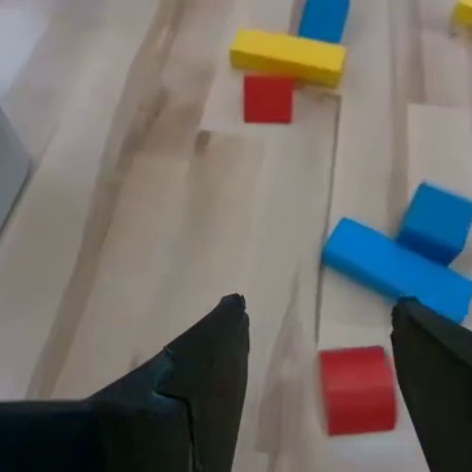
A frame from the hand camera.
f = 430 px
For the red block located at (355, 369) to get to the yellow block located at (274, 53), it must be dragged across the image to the left.
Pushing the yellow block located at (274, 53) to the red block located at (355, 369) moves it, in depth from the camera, closer
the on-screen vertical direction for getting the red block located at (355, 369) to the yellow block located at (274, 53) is up
